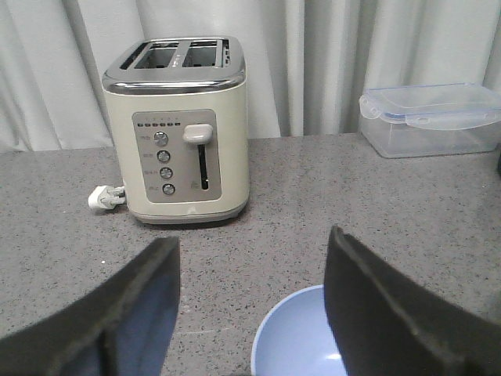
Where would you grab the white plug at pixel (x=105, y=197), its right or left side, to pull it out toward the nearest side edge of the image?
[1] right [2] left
2
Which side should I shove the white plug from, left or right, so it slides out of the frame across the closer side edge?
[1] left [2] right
2
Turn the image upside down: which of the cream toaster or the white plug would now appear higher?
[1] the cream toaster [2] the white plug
2
